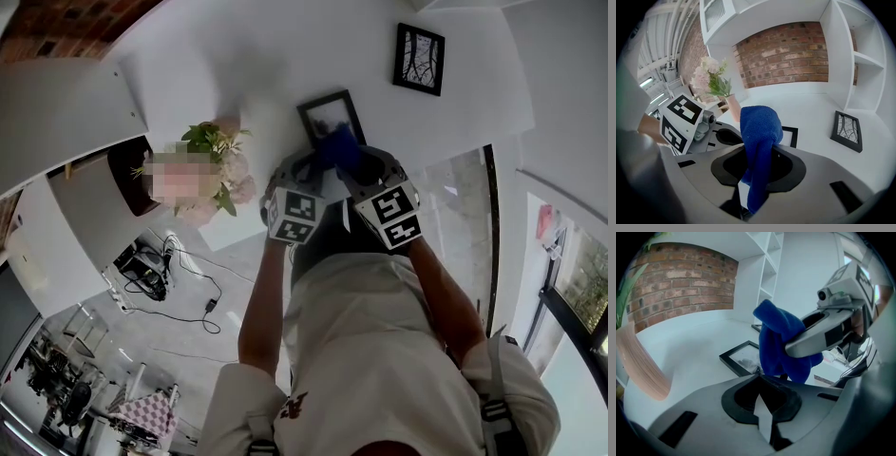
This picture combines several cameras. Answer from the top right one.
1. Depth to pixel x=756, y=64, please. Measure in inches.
20.1in from the camera.
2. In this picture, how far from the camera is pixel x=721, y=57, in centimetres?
I'd say 36.2cm.
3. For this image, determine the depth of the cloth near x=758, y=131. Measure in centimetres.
The depth is 8.7cm.
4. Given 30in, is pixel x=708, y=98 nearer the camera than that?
No
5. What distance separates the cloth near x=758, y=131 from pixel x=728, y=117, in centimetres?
About 34.3cm, straight-line.
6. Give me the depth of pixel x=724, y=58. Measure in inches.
Around 15.1in.
